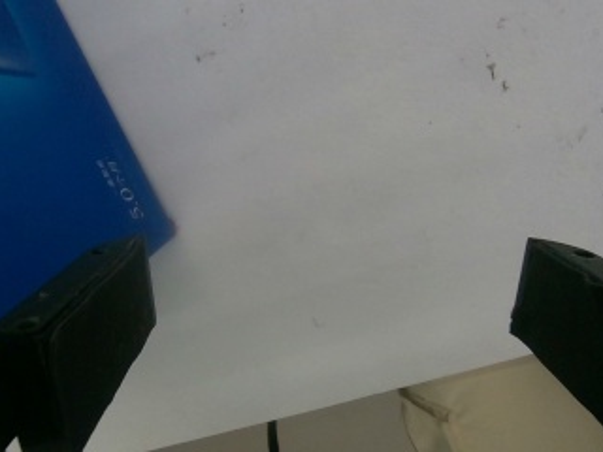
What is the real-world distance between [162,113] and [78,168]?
61 millimetres

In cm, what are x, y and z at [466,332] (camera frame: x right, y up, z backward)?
(9.8, -6.4, -24.5)

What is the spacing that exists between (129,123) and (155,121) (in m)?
0.01

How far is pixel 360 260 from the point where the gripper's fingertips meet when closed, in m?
0.13

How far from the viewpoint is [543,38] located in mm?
195

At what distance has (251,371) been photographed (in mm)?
264

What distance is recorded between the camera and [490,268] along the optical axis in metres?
0.23

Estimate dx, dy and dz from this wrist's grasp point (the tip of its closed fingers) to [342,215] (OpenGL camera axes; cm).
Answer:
(1.5, 1.2, -11.5)

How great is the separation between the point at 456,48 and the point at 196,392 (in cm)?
25.7

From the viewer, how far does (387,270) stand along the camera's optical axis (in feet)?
0.78

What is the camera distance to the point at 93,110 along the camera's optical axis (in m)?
0.20

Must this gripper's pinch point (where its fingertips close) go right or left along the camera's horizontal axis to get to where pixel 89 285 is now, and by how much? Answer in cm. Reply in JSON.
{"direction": "left", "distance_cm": 4.6}

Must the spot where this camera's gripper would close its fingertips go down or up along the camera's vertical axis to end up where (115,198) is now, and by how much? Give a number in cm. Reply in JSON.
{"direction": "up", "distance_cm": 2.0}

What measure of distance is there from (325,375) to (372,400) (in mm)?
87

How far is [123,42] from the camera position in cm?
20.7

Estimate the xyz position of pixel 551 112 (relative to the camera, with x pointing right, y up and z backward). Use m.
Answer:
(0.124, 0.057, -0.205)

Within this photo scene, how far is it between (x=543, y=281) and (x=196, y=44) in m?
0.19

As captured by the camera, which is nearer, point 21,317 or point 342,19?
point 21,317

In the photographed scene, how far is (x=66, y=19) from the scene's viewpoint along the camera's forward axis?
20.5cm

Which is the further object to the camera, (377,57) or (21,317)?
(377,57)

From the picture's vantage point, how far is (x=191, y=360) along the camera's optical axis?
264 mm

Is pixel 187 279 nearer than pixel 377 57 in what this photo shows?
No

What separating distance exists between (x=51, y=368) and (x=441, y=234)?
0.672 feet

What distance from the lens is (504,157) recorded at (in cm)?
21.3

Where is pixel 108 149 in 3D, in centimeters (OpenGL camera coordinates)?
(-9.6, 3.8, -20.0)

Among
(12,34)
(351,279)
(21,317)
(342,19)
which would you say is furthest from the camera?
(351,279)

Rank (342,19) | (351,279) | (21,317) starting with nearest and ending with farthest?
(21,317) → (342,19) → (351,279)
